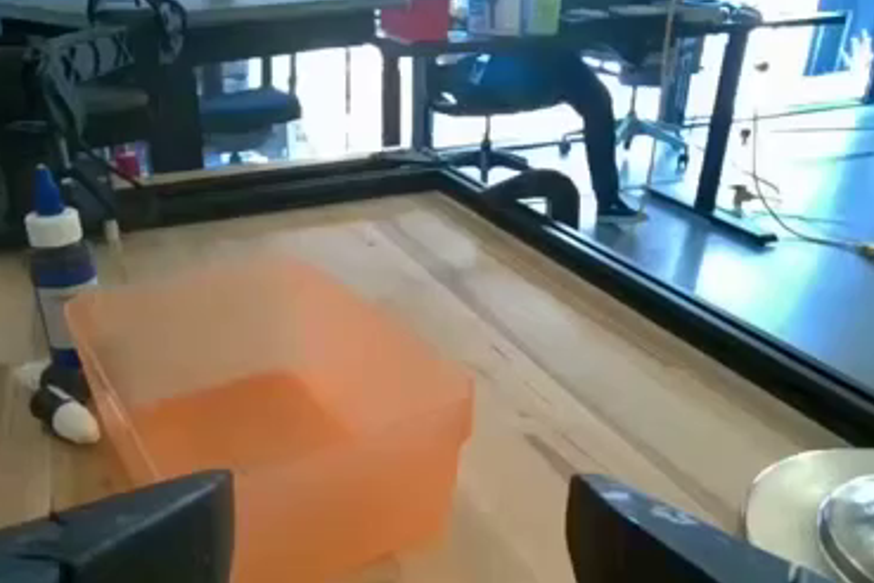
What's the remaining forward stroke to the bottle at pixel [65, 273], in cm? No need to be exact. 30cm
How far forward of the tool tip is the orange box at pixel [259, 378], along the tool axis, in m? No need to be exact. 0.29m
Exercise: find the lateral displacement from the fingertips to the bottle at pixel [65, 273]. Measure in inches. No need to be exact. Left by 6in
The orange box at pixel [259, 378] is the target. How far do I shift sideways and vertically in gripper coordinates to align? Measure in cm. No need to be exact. Left by 6cm; down by 9cm
